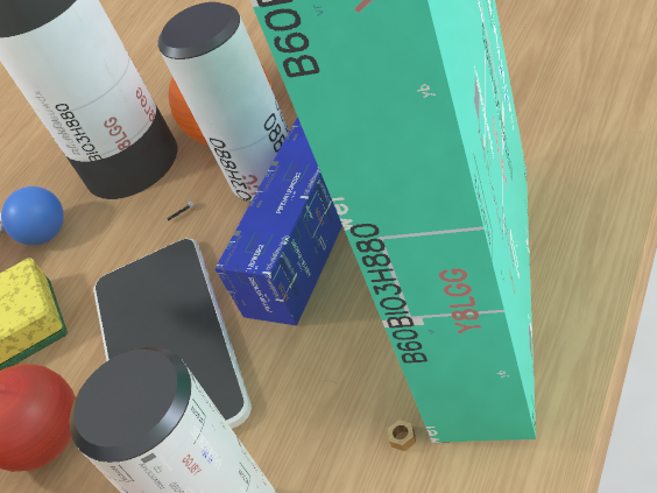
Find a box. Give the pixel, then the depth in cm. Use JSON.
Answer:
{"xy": [408, 118], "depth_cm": 29.9}

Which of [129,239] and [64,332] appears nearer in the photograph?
[64,332]

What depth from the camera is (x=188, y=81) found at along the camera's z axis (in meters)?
0.543

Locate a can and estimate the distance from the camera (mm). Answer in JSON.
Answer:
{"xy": [225, 91], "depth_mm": 547}

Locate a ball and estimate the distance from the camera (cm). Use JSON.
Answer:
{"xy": [32, 216], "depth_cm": 63.0}

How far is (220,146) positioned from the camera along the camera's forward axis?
58.2cm

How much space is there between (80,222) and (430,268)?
379mm

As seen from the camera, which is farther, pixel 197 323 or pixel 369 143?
pixel 197 323

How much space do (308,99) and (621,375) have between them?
26.9 cm

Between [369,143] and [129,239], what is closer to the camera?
[369,143]

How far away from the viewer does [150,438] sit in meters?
0.354

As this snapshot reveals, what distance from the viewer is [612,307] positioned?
0.489m

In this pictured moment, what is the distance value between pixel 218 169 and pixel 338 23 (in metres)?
0.395

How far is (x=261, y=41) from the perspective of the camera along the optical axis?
0.753 metres

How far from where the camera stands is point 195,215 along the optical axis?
634 mm

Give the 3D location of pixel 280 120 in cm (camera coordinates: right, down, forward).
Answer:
(-3.2, -8.3, 59.1)

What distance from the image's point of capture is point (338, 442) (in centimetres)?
48.4

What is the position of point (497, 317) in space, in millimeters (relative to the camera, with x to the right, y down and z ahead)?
(71, 30, 378)

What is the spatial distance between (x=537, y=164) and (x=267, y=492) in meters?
0.271

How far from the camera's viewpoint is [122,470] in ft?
1.182
